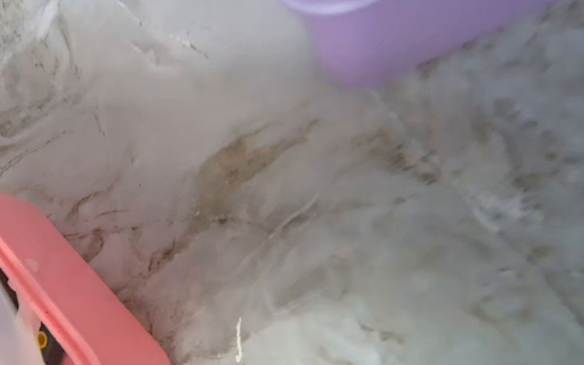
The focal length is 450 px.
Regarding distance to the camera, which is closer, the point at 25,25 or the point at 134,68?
the point at 134,68

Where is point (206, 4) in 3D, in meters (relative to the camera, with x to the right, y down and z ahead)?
(-0.045, -0.081, 0.234)

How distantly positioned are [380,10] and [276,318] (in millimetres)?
112

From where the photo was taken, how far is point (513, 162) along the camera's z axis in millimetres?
191

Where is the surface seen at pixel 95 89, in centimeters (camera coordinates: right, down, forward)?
(-10.9, -4.9, 23.8)

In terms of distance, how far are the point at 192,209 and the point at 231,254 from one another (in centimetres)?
2.8

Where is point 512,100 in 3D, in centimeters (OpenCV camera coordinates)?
(7.5, -2.5, 19.6)

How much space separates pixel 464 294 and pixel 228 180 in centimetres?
10.4

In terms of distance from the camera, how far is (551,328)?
17.5cm

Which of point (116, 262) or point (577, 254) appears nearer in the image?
point (577, 254)

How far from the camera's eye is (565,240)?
0.181 meters

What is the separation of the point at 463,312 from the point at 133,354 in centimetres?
12.5

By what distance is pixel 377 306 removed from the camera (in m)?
0.186

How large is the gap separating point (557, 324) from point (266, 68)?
0.145m

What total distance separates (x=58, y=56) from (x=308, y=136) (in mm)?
156

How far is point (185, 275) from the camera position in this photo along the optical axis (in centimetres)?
20.3

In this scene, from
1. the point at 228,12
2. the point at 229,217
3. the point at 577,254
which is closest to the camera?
the point at 577,254

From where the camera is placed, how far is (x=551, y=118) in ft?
0.630

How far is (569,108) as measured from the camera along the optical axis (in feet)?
0.628

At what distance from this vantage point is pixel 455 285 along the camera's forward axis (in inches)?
7.21

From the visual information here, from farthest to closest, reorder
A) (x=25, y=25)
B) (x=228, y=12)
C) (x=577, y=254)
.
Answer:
1. (x=25, y=25)
2. (x=228, y=12)
3. (x=577, y=254)

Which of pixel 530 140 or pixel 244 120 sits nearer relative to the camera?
pixel 530 140

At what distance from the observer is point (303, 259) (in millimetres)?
195
